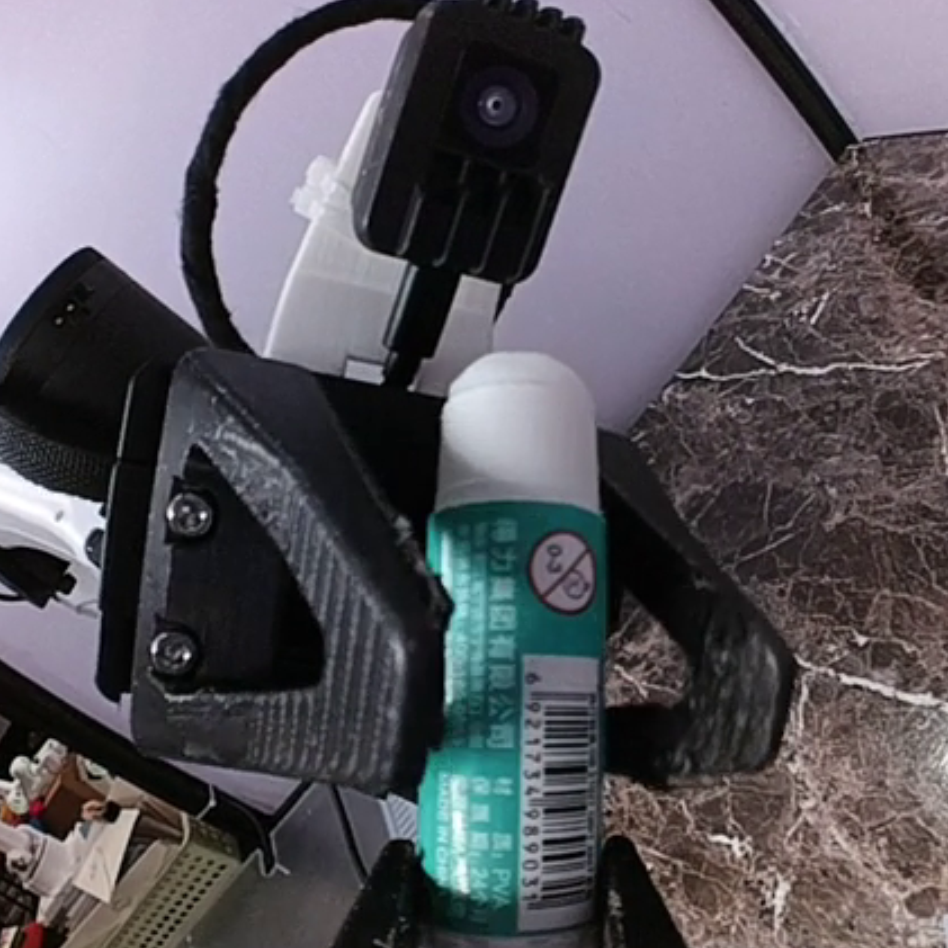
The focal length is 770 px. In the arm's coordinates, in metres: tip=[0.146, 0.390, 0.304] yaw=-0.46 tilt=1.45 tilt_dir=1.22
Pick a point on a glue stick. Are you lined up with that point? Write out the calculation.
Glue stick: pixel (514, 681)
Going straight down, the gripper lands at: (506, 871)
Error right in the picture ≈ 0.021 m
Error up in the picture ≈ 0.010 m
Picture right, in the arm's axes = (cos(yaw), sin(yaw)) = (cos(-0.46), sin(-0.46)) = (0.896, -0.444)
Picture up, in the arm's axes = (-sin(yaw), cos(yaw)) = (0.444, 0.896)
Move = error right * picture right + error up * picture up = 0.021 * (0.896, -0.444) + 0.010 * (0.444, 0.896) = (0.023, 0.000) m
Target = tip + move = (0.146, 0.390) + (0.023, 0.000) = (0.169, 0.390) m
Length of the move = sqrt(0.023^2 + 0.000^2) = 0.023 m
Lined up (within 0.02 m)? 0.023 >= 0.02, so no
